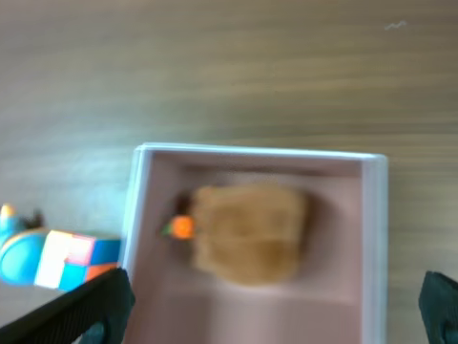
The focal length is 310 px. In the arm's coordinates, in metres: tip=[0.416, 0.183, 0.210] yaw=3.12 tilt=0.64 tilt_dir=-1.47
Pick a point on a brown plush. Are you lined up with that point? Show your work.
Brown plush: pixel (249, 216)
Going straight down, the gripper lands at: (292, 255)
Gap right in the image ≈ -0.034 m
Gap up in the image ≈ 0.030 m
Image right, in the arm's axes = (cos(yaw), sin(yaw)) = (cos(3.12), sin(3.12)) = (-1.000, 0.022)
Image up, in the arm's axes = (-sin(yaw), cos(yaw)) = (-0.022, -1.000)
Move = gap right · image right + gap up · image up = -0.034 · (-1.000, 0.022) + 0.030 · (-0.022, -1.000) = (0.033, -0.031) m
Target = tip + move = (0.416, 0.183) + (0.033, -0.031) = (0.449, 0.152) m
Length of the move = √(0.033² + (-0.031)²) = 0.045 m
Lined up (within 0.02 m)? 0.045 ≥ 0.02, so no
